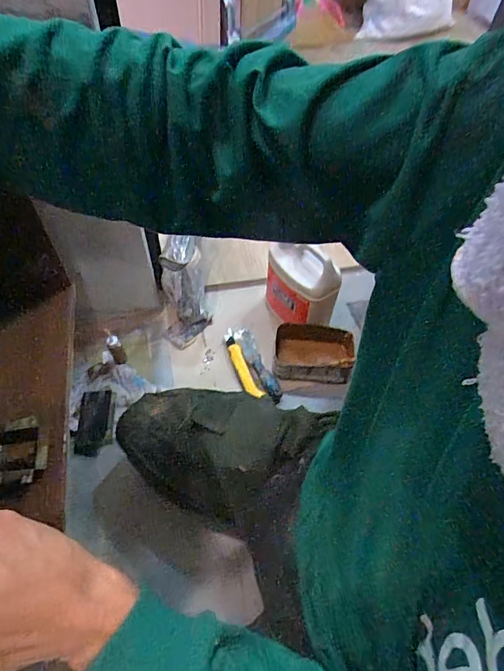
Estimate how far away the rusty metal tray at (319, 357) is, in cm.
96.4
